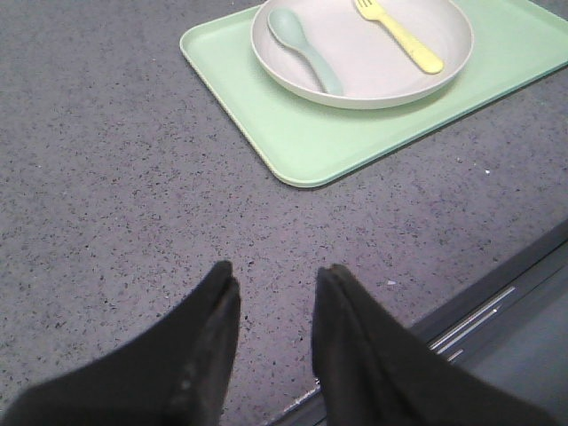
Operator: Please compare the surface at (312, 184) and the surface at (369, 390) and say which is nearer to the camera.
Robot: the surface at (369, 390)
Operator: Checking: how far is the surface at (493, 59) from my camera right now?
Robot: about 453 mm
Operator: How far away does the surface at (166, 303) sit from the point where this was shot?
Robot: about 304 mm
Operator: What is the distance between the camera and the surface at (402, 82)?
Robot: about 433 mm
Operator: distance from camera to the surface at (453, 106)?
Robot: about 411 mm
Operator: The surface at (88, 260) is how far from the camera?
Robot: about 328 mm
